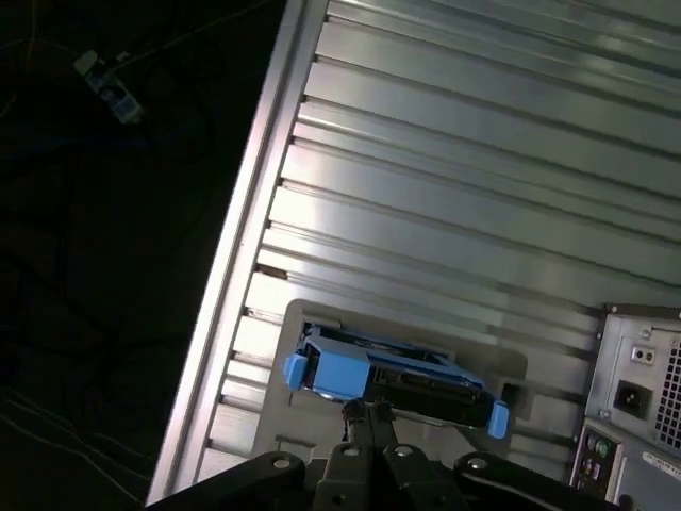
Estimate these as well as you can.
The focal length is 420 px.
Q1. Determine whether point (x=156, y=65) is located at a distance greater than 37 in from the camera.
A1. Yes.

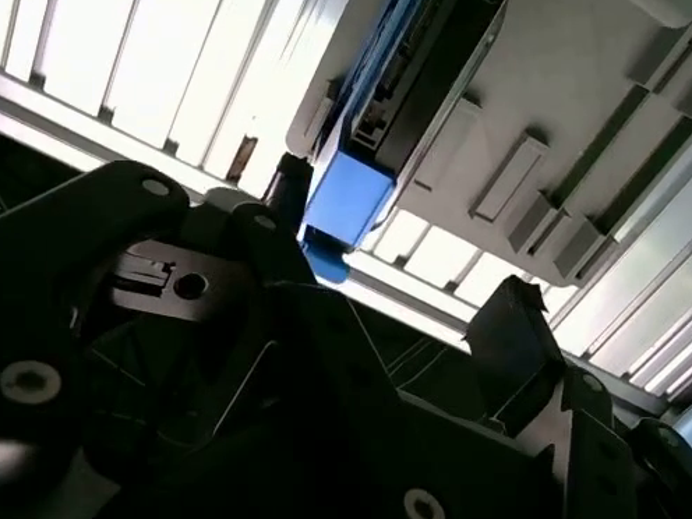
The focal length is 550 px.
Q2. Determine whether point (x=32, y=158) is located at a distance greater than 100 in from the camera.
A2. No.

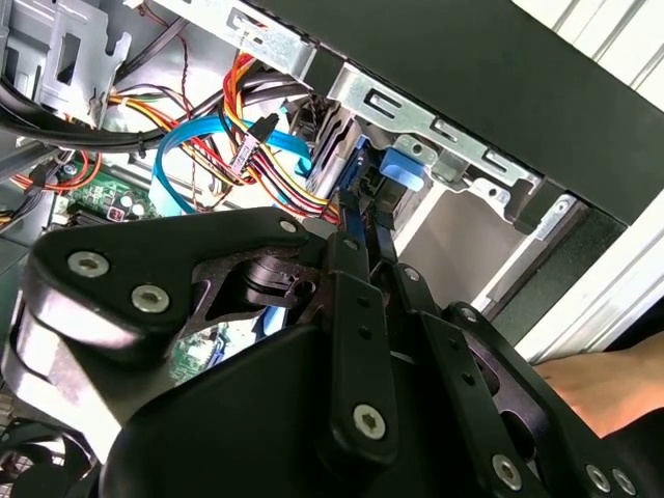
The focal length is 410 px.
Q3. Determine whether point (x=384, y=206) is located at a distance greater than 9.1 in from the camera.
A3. No.

